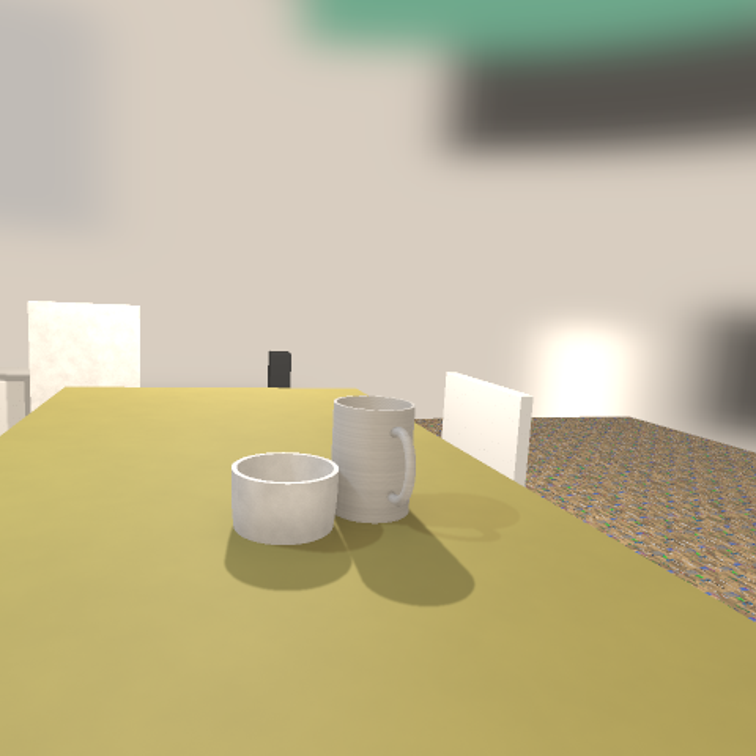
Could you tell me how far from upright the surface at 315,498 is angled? 1 deg.
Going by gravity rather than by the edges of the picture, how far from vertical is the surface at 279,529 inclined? 5 deg.
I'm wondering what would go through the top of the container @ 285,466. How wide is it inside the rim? 9.1 centimetres.
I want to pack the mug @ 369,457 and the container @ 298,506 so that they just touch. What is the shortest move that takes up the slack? 0.7 centimetres.
